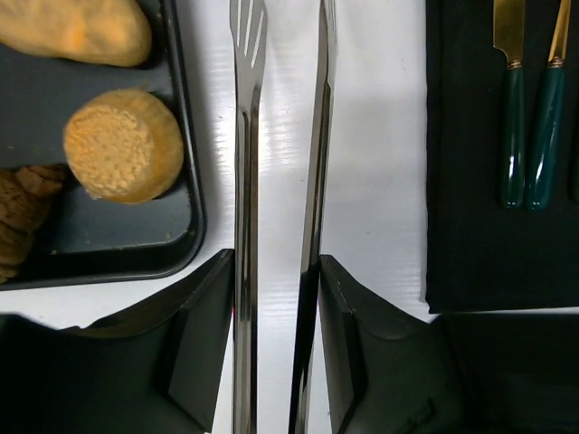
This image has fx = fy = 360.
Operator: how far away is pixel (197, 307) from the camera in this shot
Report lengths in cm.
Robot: 9.2 cm
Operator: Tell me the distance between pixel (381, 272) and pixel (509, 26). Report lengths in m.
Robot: 0.161 m
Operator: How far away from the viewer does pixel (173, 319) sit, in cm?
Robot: 7.9 cm
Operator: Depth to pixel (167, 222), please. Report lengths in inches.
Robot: 9.2 in
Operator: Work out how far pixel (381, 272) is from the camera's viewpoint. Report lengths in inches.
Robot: 9.3 in
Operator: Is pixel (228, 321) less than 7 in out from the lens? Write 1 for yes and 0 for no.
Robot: 1
